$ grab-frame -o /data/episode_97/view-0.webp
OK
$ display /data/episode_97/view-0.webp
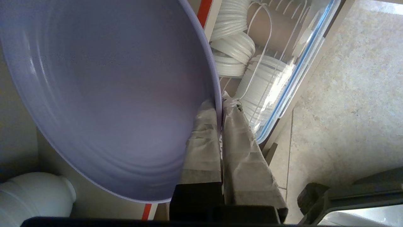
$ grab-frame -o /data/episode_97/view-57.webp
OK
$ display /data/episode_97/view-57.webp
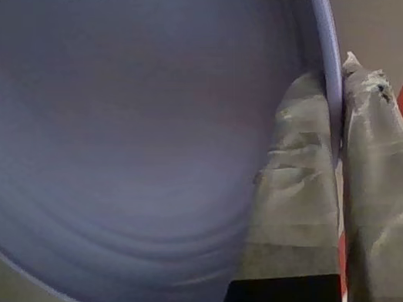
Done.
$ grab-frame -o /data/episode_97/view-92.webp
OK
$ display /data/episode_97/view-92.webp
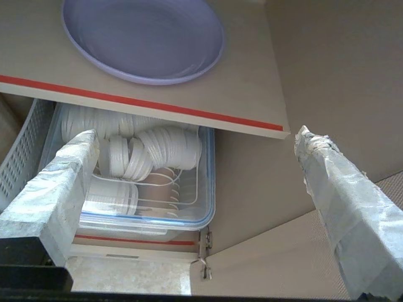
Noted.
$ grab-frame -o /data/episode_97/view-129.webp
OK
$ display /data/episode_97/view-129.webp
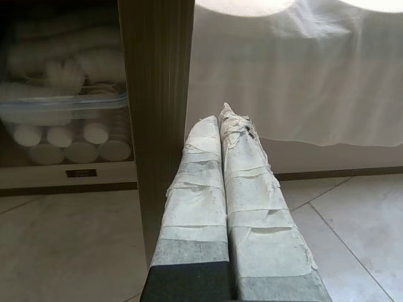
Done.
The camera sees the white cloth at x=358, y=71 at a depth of 67.0cm.
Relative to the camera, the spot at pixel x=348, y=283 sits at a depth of 83.2cm.
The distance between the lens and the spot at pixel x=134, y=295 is 76.6cm.
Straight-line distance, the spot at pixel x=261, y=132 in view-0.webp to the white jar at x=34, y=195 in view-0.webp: 37.2cm.
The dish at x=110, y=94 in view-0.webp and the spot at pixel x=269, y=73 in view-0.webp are 25.9cm apart.
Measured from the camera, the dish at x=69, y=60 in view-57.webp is 18.4cm away.
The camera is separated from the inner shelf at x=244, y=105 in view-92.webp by 34.6cm.
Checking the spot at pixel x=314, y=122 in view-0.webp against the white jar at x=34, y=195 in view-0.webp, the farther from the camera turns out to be the spot at pixel x=314, y=122 in view-0.webp.
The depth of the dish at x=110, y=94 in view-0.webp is 20.0cm.
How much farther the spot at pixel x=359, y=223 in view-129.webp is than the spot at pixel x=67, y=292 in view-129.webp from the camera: 17.4cm.
